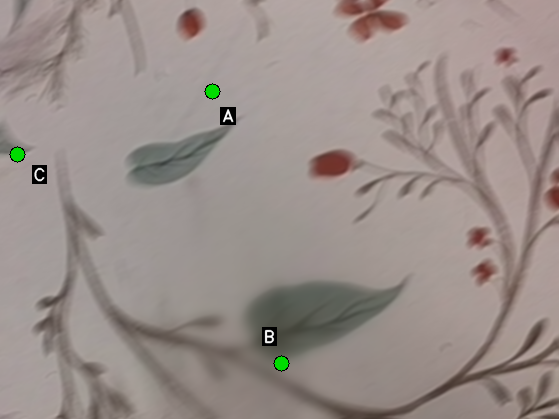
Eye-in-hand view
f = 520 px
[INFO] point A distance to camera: 0.11 metres
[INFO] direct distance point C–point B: 0.09 metres
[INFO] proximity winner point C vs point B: point B
